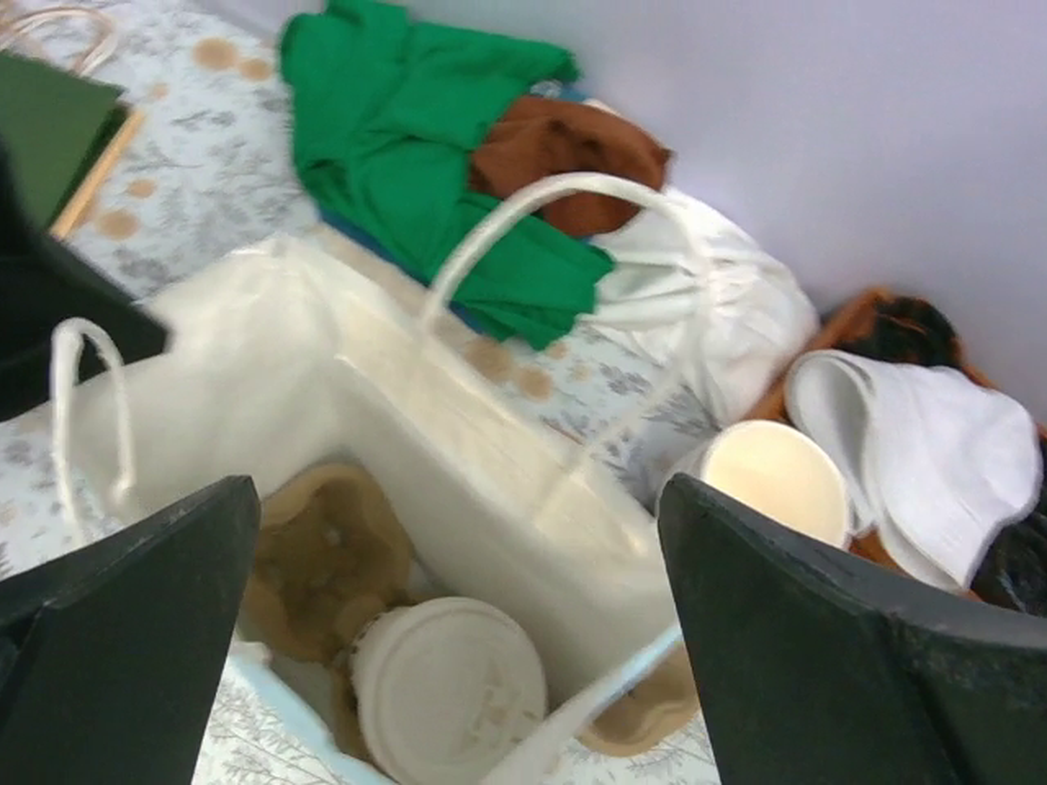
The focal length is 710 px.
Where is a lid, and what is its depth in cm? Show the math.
Position in the image: (453, 690)
Edges: (358, 695), (544, 688)
Size in pixels = sqrt((544 - 358)^2 + (695 - 688)^2) = 186 px
Actual size ≈ 8.7 cm
Depth = focal length * actual size / size in pixels = 710 * 8.7 / 186 = 33.2 cm
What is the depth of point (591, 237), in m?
0.54
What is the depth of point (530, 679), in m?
0.34
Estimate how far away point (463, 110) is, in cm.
51.9
